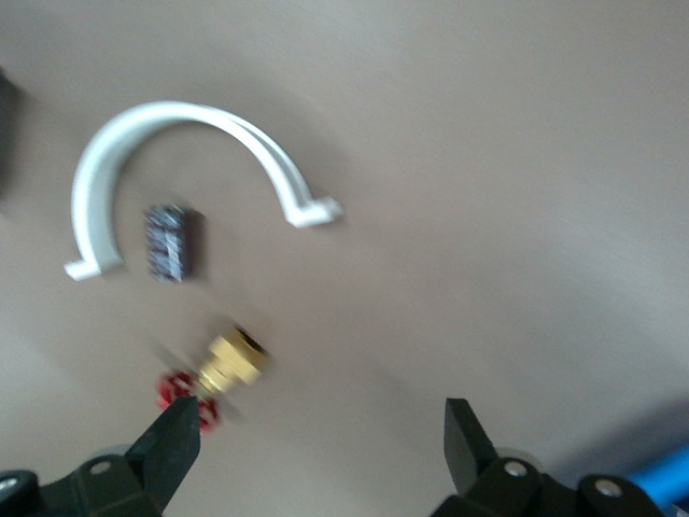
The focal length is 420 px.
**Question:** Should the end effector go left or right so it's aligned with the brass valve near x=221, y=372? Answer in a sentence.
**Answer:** I'd say left.

